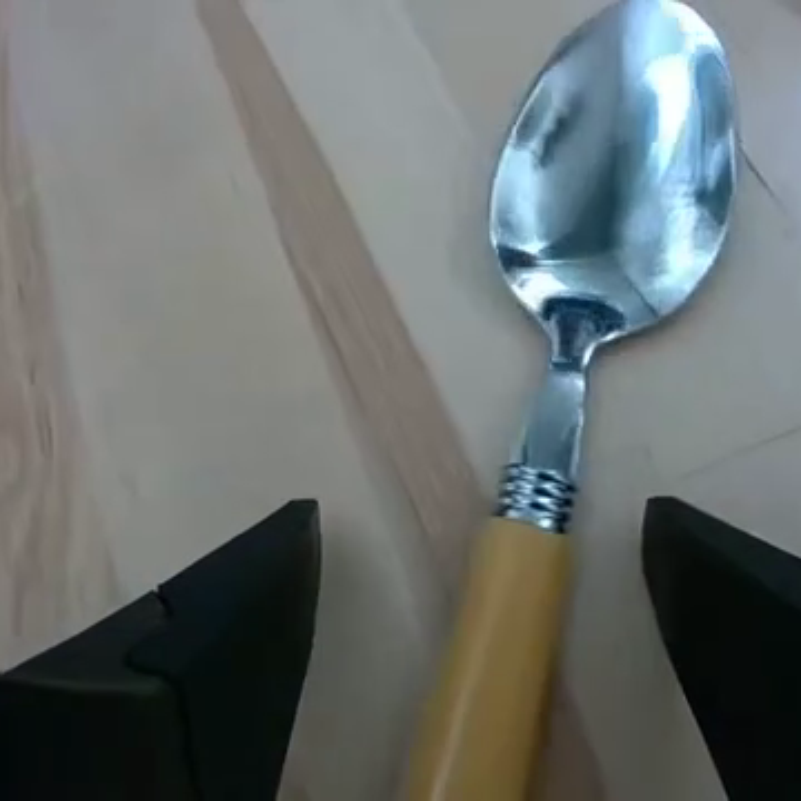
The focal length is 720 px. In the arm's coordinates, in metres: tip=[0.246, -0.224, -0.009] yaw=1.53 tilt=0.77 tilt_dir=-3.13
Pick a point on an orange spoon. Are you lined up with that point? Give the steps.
Orange spoon: pixel (588, 334)
Where the gripper would land if it went straight down: (483, 532)
Gap right in the picture ≈ 0.019 m
Gap up in the picture ≈ 0.031 m
Picture right, in the arm's axes = (cos(yaw), sin(yaw)) = (cos(1.53), sin(1.53)) = (0.041, 0.999)
Picture up, in the arm's axes = (-sin(yaw), cos(yaw)) = (-0.999, 0.041)
Move = gap right × picture right + gap up × picture up = 0.019 × (0.041, 0.999) + 0.031 × (-0.999, 0.041) = (-0.030, 0.020) m
Target = tip + move = (0.246, -0.224) + (-0.030, 0.020) = (0.216, -0.204) m
Distance to move = √((-0.030)² + 0.020²) = 0.036 m
Lined up (within 0.02 m)? 0.036 ≥ 0.02, so no
